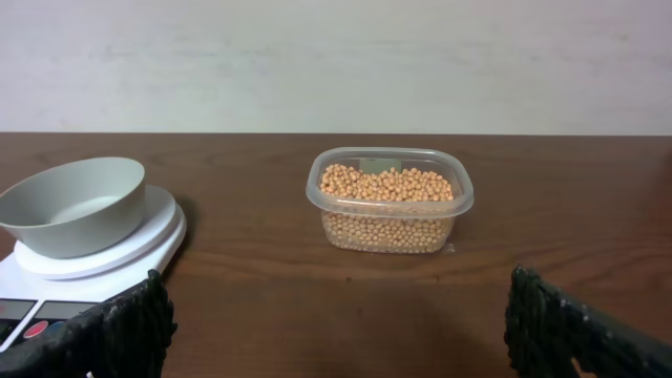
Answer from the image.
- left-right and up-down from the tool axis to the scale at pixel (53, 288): left: 242 millimetres, down: 129 millimetres
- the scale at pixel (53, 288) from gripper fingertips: 315 millimetres
